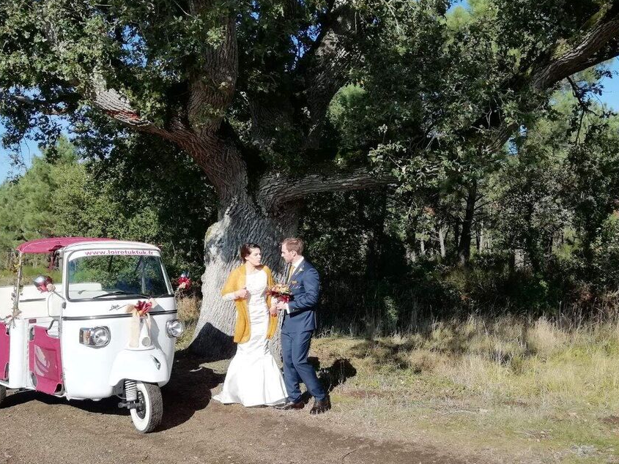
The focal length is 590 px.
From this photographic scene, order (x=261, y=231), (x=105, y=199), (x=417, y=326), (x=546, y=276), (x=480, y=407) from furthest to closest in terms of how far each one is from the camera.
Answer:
(x=105, y=199) > (x=546, y=276) > (x=417, y=326) > (x=261, y=231) > (x=480, y=407)

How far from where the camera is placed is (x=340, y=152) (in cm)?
1043

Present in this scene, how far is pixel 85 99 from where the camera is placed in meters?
9.67

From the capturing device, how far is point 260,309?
295 inches

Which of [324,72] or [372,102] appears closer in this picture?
[372,102]

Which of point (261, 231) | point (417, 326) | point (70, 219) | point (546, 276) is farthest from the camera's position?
point (70, 219)

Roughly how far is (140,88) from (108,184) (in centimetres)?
1012

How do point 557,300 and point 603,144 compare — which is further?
point 557,300

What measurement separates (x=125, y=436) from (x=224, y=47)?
542cm

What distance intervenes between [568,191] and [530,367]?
28.3ft

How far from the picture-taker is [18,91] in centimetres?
1126

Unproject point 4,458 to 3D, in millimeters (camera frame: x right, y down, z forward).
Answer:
(-2993, 2229, 5828)

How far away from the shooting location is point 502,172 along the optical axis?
1476cm

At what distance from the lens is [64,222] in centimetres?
2716

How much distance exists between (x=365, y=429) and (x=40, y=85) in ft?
28.1

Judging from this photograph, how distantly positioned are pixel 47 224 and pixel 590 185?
119 feet

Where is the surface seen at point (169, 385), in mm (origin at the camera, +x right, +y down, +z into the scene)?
(-2059, 2262, 8675)

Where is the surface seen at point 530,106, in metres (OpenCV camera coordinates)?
(3.52, -2.00, 9.24)

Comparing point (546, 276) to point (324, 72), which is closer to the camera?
point (324, 72)

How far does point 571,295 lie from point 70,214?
21.0m

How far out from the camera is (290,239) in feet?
24.4

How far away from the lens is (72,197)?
26957 millimetres

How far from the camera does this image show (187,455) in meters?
5.85
